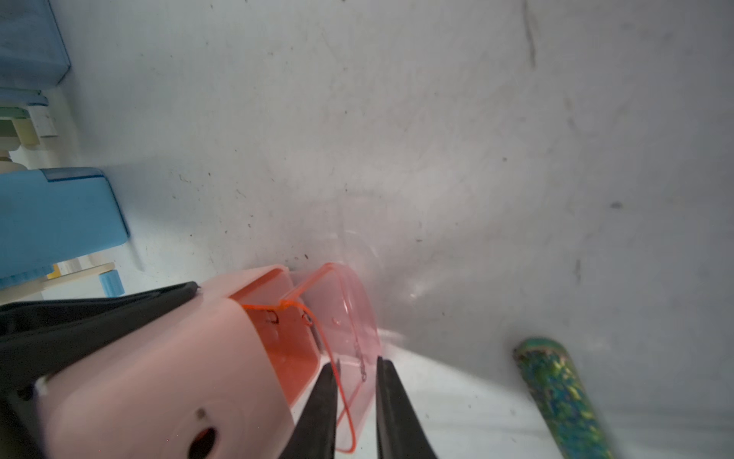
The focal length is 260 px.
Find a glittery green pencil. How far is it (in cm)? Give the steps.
Position in the image: (544, 362)
Edges: (541, 413), (585, 391)
Span in the image = √((585 − 541)² + (413 − 391)²) = 49 px
True span ≈ 1.4 cm
Distance = focal length × true span / span in the image = 260 × 1.4 / 49 = 7.4 cm
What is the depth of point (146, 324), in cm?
9.5
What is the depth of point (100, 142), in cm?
18.6
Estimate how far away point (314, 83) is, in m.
0.094
